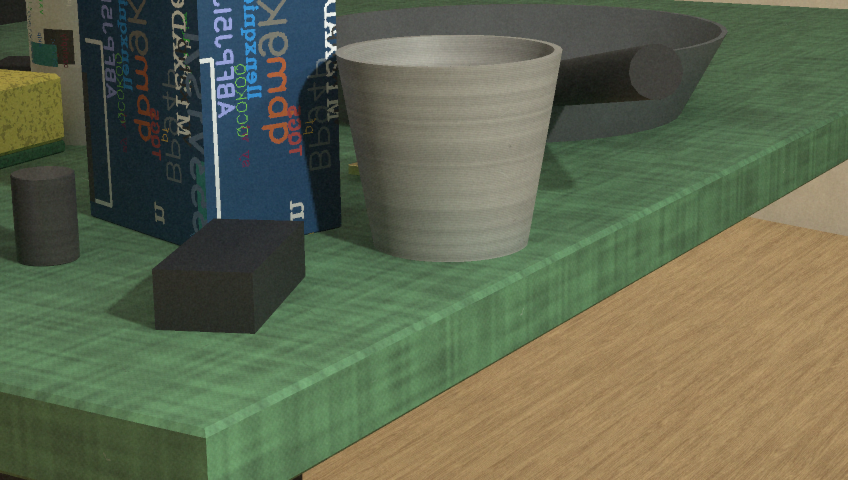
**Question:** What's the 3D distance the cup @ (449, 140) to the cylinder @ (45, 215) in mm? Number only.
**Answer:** 155

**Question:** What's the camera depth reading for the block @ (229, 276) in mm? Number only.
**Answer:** 555

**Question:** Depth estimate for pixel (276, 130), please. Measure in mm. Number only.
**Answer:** 664

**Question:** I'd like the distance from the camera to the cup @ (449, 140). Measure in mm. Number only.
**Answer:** 621

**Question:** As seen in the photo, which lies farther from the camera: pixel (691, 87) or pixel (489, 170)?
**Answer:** pixel (691, 87)

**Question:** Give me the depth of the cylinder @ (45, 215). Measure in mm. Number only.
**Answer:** 639

